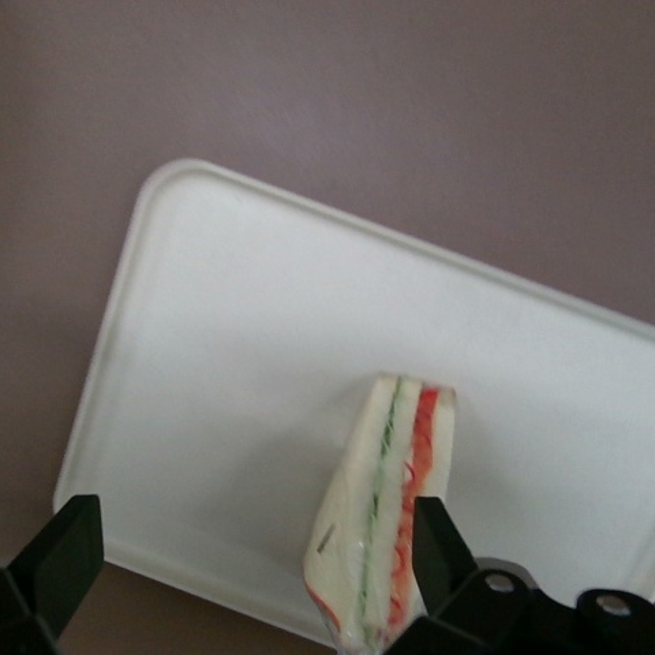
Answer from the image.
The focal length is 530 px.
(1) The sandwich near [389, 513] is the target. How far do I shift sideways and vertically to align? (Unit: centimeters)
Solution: 6.0 to the right and 6.2 down
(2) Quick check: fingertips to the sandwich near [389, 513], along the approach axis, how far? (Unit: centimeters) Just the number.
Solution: 10.9
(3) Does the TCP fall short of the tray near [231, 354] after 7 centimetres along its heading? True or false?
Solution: true
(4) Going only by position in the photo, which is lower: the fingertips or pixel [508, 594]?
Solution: pixel [508, 594]
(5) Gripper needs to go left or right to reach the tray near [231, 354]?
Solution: left
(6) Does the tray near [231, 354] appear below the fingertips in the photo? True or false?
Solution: false
